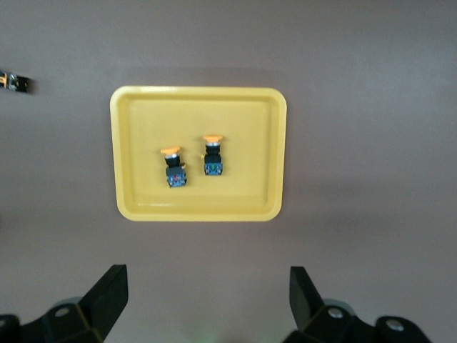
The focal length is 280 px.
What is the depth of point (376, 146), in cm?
56.9
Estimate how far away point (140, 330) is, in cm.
64.4
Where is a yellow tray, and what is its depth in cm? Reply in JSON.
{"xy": [153, 118], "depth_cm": 54.9}
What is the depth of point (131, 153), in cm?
56.1
